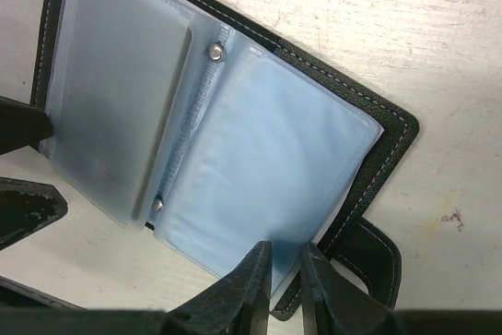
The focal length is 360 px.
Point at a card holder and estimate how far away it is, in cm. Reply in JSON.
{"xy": [227, 149], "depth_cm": 14.2}
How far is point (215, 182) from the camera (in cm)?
14.8
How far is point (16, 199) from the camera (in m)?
0.116
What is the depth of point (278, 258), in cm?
15.2
